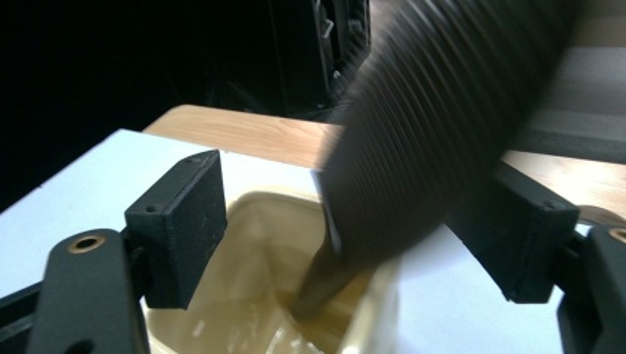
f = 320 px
Which is closest to the camera between the spot at pixel (586,317) and the spot at pixel (578,140)? Return JSON.
Answer: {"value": "spot at pixel (586,317)"}
Which lies at a shorter distance from the camera: the spot at pixel (71,338) or the spot at pixel (487,242)? Return JSON.
Answer: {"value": "spot at pixel (71,338)"}
Roughly how much farther back than the spot at pixel (207,285) is the spot at pixel (42,227) in m? Return JSON.
Answer: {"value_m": 0.190}
